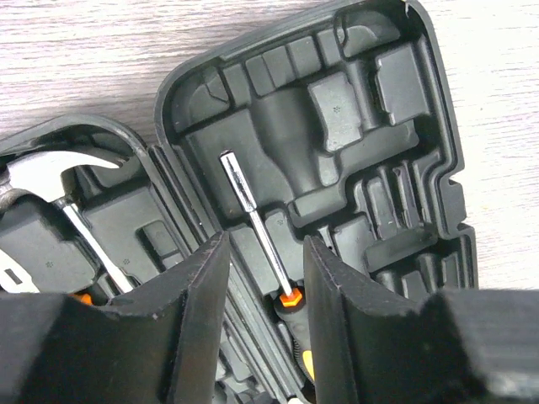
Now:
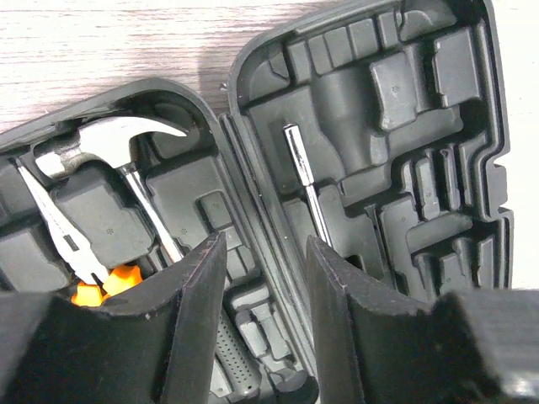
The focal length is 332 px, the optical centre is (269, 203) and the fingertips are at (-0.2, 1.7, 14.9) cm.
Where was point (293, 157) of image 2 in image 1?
[232, 184]
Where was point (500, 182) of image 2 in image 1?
[457, 199]
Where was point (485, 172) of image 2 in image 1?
[439, 189]
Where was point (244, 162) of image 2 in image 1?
[180, 191]
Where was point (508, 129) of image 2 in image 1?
[460, 145]
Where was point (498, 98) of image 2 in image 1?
[447, 114]
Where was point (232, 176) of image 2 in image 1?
[170, 205]
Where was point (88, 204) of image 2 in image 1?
[24, 239]
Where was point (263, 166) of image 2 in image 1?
[201, 194]
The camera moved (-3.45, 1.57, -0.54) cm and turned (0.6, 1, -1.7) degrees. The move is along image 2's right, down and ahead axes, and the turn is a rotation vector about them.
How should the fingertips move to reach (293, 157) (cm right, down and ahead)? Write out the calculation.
In image 1: (232, 184)
Lens distortion: small
With the camera's turn undone = (232, 184) rotated by (-0.6, -1, 1.7) degrees = (227, 186)
Shift in x = 227 - 293 = -66 px
Pixels from centre = 227 - 269 = -42 px
Depth = (focal length * move right - pixels from centre * move ahead) / shift = (332 * (-3.45) - (-42) * (-0.54)) / (-66) = (-1145.4 - 22.68) / (-66) = -1168.08 / (-66) = 17.7 cm
Right of the camera = (x - centre x) * depth / focal length = (293 - 269) * 17.7 / 332 = 1.3 cm
Down from the camera = (y - centre y) * depth / focal length = (157 - 203) * 17.7 / 332 = -2.5 cm
From the fingertips = (right, down, depth) - fingertips = (1.3, -2.5, 17.7) - (-0.2, 1.7, 14.9) = (1.5, -4.2, 2.8) cm
Between the fingers? no
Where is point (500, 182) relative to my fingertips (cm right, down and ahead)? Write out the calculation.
In image 1: (457, 199)
Lens distortion: small
With the camera's turn undone = (457, 199) rotated by (-0.6, -1, 1.7) degrees = (449, 208)
Shift in x = 449 - 500 = -51 px
Pixels from centre = 449 - 269 = 180 px
Depth = (focal length * move right - pixels from centre * move ahead) / shift = (332 * (-3.45) - 180 * (-0.54)) / (-51) = (-1145.4 - (-97.2)) / (-51) = -1048.2 / (-51) = 20.6 cm
Right of the camera: about 14.5 cm
Down from the camera: about -1.4 cm
From the fingertips = (right, down, depth) - fingertips = (14.5, -1.4, 20.6) - (-0.2, 1.7, 14.9) = (14.7, -3.1, 5.7) cm
Between the fingers? no
